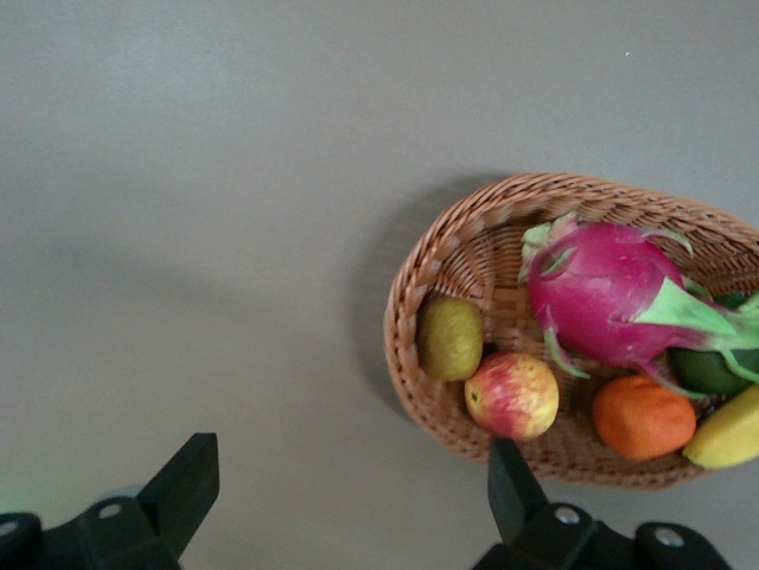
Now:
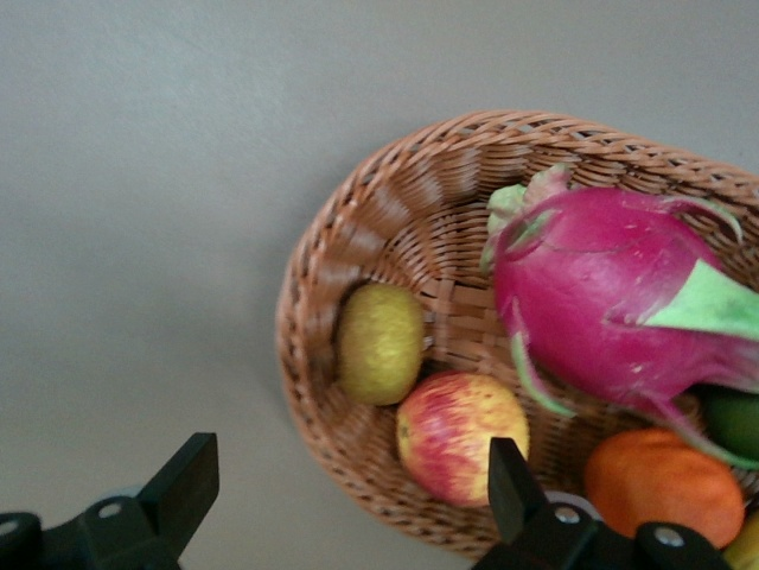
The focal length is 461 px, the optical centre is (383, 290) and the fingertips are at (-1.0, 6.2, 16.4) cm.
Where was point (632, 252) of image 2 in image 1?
[625, 276]
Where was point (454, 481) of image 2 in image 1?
[515, 426]
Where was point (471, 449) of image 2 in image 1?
[525, 405]
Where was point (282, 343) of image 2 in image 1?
[390, 347]
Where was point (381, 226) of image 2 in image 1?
[444, 255]
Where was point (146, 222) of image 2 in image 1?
[258, 261]
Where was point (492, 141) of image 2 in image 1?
[525, 198]
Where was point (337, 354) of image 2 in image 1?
[422, 349]
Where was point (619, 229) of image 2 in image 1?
[616, 260]
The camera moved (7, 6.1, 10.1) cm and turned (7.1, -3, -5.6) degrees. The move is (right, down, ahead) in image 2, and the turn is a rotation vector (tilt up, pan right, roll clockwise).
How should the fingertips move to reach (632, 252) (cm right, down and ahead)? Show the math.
Match in image 1: (625, 276)
Lens distortion: small
Corrected for the turn = (625, 276) rotated by (-7.1, 3, 5.6) degrees = (656, 359)
Shift in y = 359 - 252 = 107 px
Pixels from centre = 359 - 290 = 69 px
Depth = (focal length * move down - pixels from centre * move ahead) / shift = (461 * 6.1 - 69 * 10.1) / 107 = (2812.1 - 696.9) / 107 = 2115.2 / 107 = 19.8 cm
Right of the camera ≈ 10.9 cm
Down from the camera ≈ -1.6 cm
Offset = (right, down, depth) - fingertips = (10.9, -1.6, 19.8) - (-1.0, 6.2, 16.4) = (11.9, -7.8, 3.4) cm
Between the fingers? no
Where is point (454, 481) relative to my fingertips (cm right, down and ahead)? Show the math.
Match in image 1: (515, 426)
Lens distortion: small
Corrected for the turn = (515, 426) rotated by (-7.1, 3, 5.6) degrees = (531, 508)
Shift in x = 531 - 454 = 77 px
Pixels from centre = 531 - 383 = 148 px
Depth = (focal length * move right - pixels from centre * move ahead) / shift = (461 * 7 - 148 * 10.1) / 77 = (3227 - 1494.8) / 77 = 1732.2 / 77 = 22.5 cm
Right of the camera = (x - centre x) * depth / focal length = (454 - 383) * 22.5 / 461 = 3.5 cm
Down from the camera = (y - centre y) * depth / focal length = (481 - 290) * 22.5 / 461 = 9.3 cm
Offset = (right, down, depth) - fingertips = (3.5, 9.3, 22.5) - (-1.0, 6.2, 16.4) = (4.5, 3.1, 6.1) cm
Between the fingers? no
